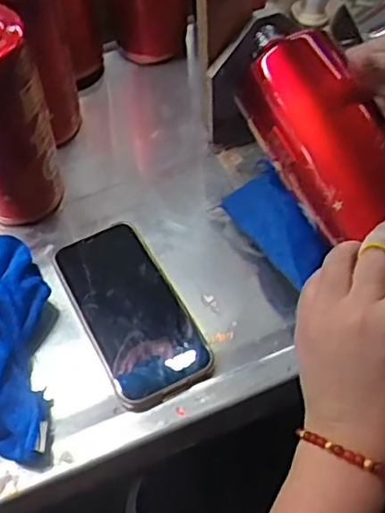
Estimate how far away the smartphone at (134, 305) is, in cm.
51.1
